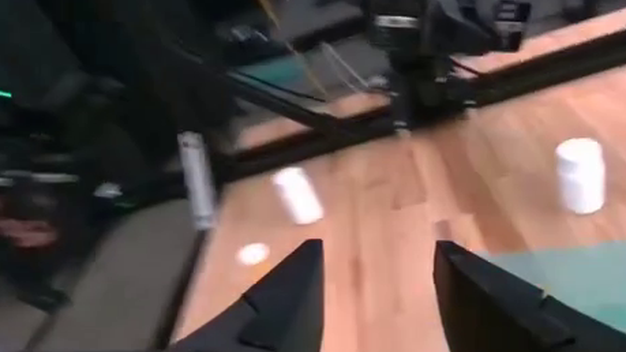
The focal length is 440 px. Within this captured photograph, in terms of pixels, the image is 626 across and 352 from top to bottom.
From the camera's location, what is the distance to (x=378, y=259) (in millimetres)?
498

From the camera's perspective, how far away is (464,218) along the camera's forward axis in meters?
0.498

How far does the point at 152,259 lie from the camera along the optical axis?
0.674 metres

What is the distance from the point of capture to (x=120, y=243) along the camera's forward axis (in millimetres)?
748

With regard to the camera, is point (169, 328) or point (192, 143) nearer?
point (169, 328)

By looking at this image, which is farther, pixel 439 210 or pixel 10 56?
pixel 10 56

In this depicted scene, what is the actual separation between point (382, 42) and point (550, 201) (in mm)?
253

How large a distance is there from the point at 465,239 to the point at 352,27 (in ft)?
2.789

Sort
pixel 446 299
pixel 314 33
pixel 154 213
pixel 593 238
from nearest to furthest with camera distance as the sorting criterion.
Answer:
pixel 446 299 < pixel 593 238 < pixel 154 213 < pixel 314 33

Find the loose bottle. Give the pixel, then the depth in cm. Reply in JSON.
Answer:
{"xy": [580, 173], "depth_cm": 41.0}

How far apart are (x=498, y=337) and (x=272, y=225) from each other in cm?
57.1

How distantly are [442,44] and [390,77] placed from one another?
0.217 m

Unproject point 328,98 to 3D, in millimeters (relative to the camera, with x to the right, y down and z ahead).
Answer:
(34, -163, 935)

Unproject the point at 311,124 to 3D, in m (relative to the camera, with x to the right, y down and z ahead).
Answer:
(-0.001, -0.085, 0.732)

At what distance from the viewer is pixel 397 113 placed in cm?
70.4

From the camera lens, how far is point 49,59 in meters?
2.050

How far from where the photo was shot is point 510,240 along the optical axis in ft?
1.465

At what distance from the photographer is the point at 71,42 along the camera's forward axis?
2.204 metres
